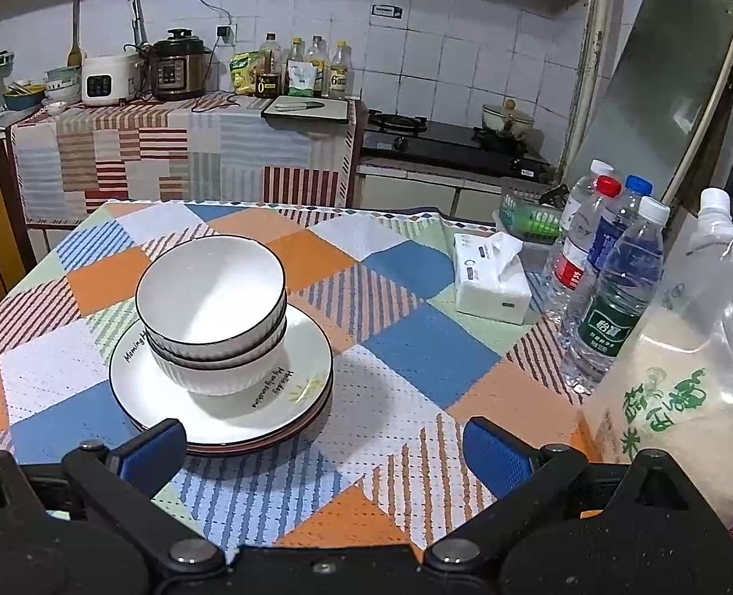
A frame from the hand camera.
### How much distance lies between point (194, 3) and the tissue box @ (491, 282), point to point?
It's about 1688 millimeters.

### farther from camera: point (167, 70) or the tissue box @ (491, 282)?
Farther: point (167, 70)

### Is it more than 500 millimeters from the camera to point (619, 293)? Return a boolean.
false

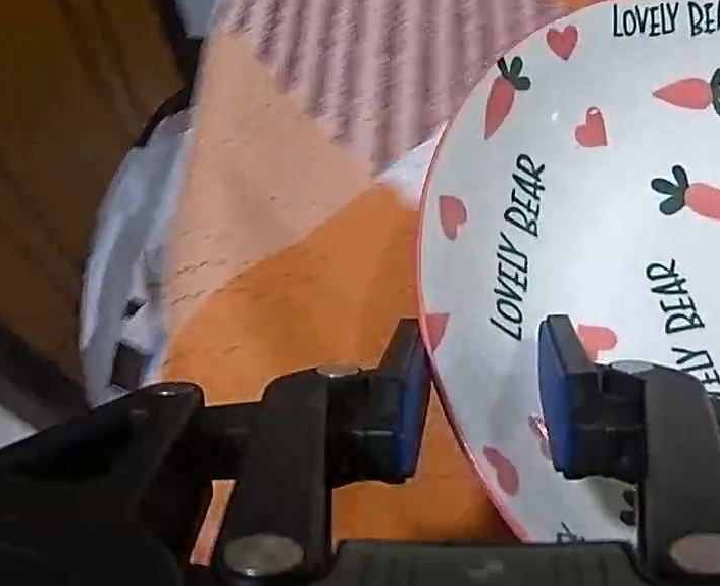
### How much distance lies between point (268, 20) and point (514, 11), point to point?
It's about 107 millimeters.

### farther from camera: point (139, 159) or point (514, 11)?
Farther: point (139, 159)

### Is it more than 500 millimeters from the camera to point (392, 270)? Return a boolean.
false

